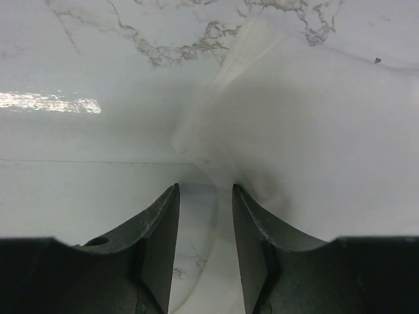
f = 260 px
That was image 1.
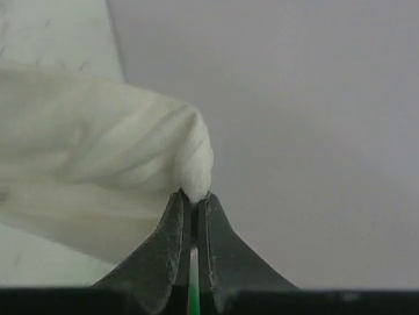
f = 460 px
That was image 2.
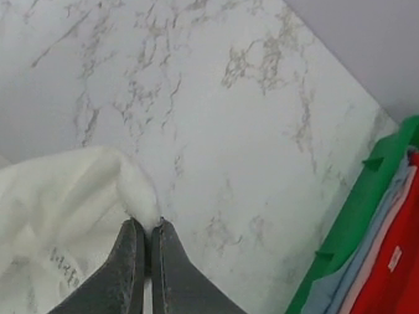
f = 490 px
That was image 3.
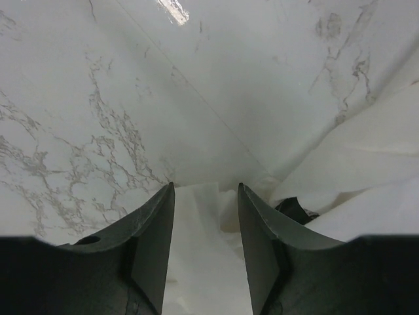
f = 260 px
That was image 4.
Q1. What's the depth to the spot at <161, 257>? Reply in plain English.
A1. The camera is separated from the spot at <161, 257> by 108 mm.

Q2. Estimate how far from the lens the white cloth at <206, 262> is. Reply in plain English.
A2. The white cloth at <206, 262> lies at roughly 225 mm from the camera.

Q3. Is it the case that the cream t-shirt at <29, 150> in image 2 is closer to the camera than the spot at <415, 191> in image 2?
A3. Yes

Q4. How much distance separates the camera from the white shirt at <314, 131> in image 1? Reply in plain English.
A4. Along the camera's viewing axis, the white shirt at <314, 131> in image 1 is 161 mm out.

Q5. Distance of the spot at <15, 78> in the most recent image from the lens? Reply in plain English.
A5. The depth of the spot at <15, 78> in the most recent image is 170 mm.

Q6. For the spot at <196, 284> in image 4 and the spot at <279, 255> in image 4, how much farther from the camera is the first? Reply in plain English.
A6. The difference in camera distance, the spot at <196, 284> in image 4 minus the spot at <279, 255> in image 4, is 179 mm.

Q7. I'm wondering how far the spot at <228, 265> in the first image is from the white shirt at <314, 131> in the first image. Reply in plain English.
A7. The Euclidean distance from the white shirt at <314, 131> in the first image to the spot at <228, 265> in the first image measures 114 mm.

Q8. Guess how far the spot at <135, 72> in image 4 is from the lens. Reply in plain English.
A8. Measured from the camera, the spot at <135, 72> in image 4 is 158 mm away.

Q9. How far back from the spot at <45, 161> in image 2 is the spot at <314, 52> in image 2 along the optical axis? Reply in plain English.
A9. Subtracting the depth of the spot at <45, 161> in image 2 from that of the spot at <314, 52> in image 2 gives 212 mm.

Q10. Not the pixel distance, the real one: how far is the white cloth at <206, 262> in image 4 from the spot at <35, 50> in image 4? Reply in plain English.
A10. Going straight from the white cloth at <206, 262> in image 4 to the spot at <35, 50> in image 4 covers 202 mm.

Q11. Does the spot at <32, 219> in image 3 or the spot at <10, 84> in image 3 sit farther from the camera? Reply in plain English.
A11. Of the spot at <32, 219> in image 3 and the spot at <10, 84> in image 3, the one with the larger depth is the spot at <10, 84> in image 3.

